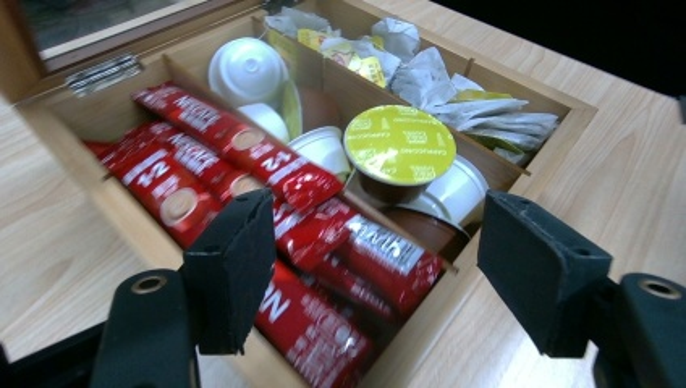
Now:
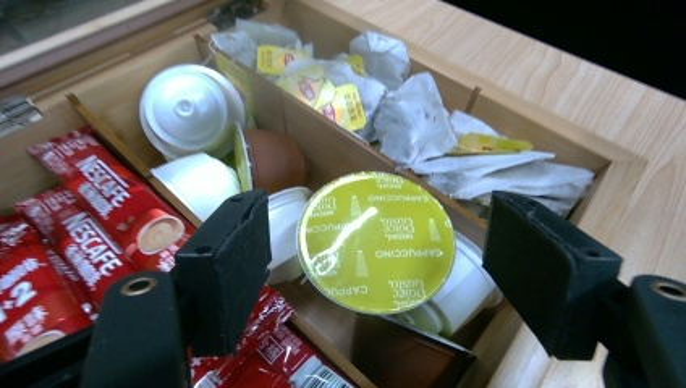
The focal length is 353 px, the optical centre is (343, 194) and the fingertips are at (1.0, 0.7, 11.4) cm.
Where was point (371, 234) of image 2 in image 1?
[397, 139]
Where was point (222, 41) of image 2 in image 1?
[273, 21]
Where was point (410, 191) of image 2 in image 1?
[423, 117]
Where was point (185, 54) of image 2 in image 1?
[244, 30]
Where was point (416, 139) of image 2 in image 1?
[425, 93]
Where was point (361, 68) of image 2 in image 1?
[381, 46]
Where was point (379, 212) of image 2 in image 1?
[402, 128]
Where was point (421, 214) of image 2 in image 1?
[431, 130]
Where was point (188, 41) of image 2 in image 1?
[247, 20]
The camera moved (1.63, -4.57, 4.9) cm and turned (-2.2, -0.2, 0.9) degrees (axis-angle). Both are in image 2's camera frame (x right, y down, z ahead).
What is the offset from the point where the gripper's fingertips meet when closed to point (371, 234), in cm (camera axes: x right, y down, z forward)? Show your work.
Match in image 1: (397, 139)
Lens distortion: small
Without the rotation = (397, 139) rotated by (2.2, 0.2, -0.9) degrees = (398, 124)
Shift in y = 124 - 234 = -110 px
Pixels from centre = 124 - 194 = -70 px
Depth = (focal length · move down - pixels from centre · move ahead) / shift = (353 · (-4.57) - (-70) · 4.9) / (-110) = (-1613.21 - (-343)) / (-110) = -1270.21 / (-110) = 11.5 cm
Right of the camera = (x - centre x) · depth / focal length = (371 - 343) · 11.5 / 353 = 0.9 cm
Down from the camera = (y - centre y) · depth / focal length = (234 - 194) · 11.5 / 353 = 1.3 cm
From the fingertips = (right, down, depth) - fingertips = (0.9, 1.3, 11.5) - (1.0, 0.7, 11.4) = (-0.1, 0.6, 0.1) cm
Is that point where the fingertips would close? yes
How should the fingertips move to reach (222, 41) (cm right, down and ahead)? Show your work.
Match in image 1: (273, 21)
Lens distortion: small
Without the rotation = (273, 21) rotated by (2.2, 0.2, -0.9) degrees = (270, 5)
Shift in x = 270 - 222 = 48 px
Pixels from centre = 270 - 343 = -73 px
Depth = (focal length · move right - pixels from centre · move ahead) / shift = (353 · 1.63 - (-73) · 4.9) / 48 = (575.39 - (-357.7)) / 48 = 933.09 / 48 = 19.4 cm
Right of the camera = (x - centre x) · depth / focal length = (222 - 343) · 19.4 / 353 = -6.6 cm
Down from the camera = (y - centre y) · depth / focal length = (41 - 194) · 19.4 / 353 = -8.4 cm
From the fingertips = (right, down, depth) - fingertips = (-6.6, -8.4, 19.4) - (1.0, 0.7, 11.4) = (-7.6, -9.1, 8.0) cm
Is that point where the fingertips would close? no
